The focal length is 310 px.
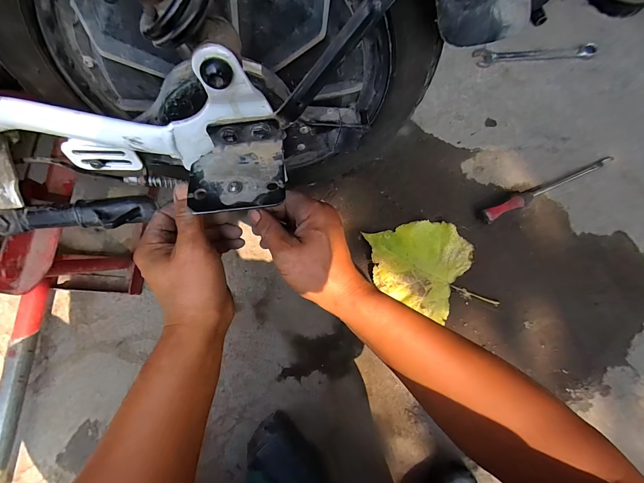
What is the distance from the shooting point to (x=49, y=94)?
0.255 m

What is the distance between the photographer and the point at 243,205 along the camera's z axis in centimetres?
20.3

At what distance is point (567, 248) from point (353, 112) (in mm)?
506

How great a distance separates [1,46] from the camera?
215mm

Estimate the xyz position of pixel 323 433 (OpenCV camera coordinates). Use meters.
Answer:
(0.003, 0.316, 0.501)

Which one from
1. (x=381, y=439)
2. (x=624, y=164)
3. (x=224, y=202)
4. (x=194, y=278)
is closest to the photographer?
(x=224, y=202)

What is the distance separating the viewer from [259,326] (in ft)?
1.754

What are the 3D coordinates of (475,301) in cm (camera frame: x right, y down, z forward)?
(27.0, 10.5, 53.5)

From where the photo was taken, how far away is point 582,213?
55.0 cm

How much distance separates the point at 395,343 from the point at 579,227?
0.517 meters

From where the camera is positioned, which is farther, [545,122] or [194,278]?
[545,122]

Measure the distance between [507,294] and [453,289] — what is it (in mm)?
94

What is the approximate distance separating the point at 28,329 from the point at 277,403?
424mm

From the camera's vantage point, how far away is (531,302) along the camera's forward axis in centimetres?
52.9

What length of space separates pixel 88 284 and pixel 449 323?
25.86 inches

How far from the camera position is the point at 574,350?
0.512 metres

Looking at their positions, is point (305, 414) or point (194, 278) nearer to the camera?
point (194, 278)

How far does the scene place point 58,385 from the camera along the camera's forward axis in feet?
1.727

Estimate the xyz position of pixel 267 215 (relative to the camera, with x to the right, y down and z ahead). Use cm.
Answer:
(-5.4, -2.5, 30.1)

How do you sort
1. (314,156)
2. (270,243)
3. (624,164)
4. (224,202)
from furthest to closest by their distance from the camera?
(624,164)
(314,156)
(270,243)
(224,202)

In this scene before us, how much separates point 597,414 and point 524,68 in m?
0.642

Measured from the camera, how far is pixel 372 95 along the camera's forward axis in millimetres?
288

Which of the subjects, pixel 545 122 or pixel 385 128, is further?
pixel 545 122
